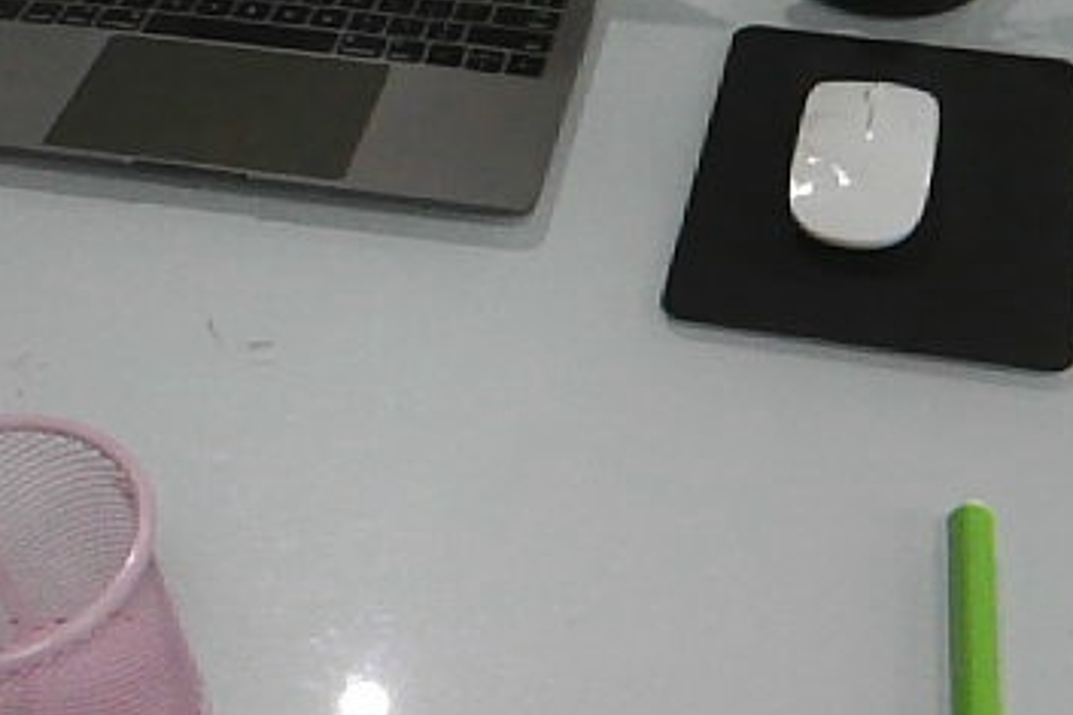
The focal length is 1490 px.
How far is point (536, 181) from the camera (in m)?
0.641
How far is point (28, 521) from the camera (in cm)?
45.7
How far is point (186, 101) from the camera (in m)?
0.676
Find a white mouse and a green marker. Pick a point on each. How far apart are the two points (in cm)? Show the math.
White mouse: at (864, 147), depth ≈ 62.8 cm
Green marker: at (974, 524), depth ≈ 51.5 cm
Gap across the image ≈ 15.8 cm
Depth gap = 62.8 − 51.5 = 11.3 cm
Straight-line distance = √(gap across the image² + depth gap²) = √(15.8² + 11.3²) = 19.4 cm
